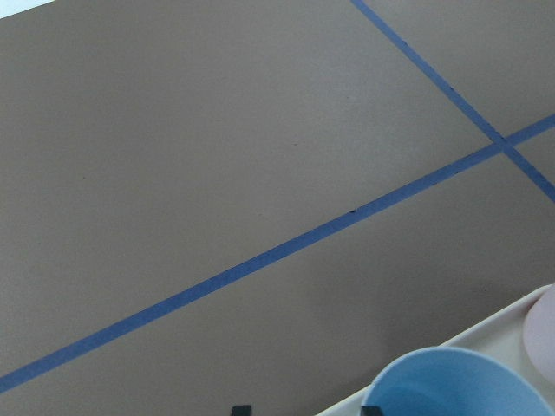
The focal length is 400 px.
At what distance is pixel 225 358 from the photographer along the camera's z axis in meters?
0.250

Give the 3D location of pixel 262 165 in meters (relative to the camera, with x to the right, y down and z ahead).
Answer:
(-0.012, -0.036, 0.322)

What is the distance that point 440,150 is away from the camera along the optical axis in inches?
12.53

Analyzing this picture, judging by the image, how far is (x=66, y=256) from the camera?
0.961 ft

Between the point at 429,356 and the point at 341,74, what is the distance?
26.6cm

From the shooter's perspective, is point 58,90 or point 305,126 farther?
point 58,90

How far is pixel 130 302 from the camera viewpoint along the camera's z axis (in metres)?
0.272

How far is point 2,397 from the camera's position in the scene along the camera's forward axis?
0.809 ft

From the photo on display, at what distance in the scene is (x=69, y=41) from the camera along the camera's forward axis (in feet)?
1.371

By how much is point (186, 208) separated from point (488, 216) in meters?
0.220

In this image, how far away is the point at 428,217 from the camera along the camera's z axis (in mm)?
290

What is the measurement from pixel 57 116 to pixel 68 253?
0.471 ft

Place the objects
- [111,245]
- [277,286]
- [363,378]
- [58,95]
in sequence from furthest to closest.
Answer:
[58,95], [111,245], [277,286], [363,378]

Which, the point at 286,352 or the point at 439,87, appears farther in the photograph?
the point at 439,87

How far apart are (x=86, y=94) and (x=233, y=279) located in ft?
0.777

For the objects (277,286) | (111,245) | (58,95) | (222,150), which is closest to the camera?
(277,286)

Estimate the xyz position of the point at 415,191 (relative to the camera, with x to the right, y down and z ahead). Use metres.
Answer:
(0.103, -0.014, 0.301)

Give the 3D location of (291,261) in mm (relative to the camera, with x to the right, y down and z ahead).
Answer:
(10, 35, 280)

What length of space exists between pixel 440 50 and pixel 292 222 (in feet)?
0.740

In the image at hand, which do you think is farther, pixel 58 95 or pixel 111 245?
pixel 58 95

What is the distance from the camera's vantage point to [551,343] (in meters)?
0.223

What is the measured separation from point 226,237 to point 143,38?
250 mm

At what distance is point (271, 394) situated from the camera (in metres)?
0.238
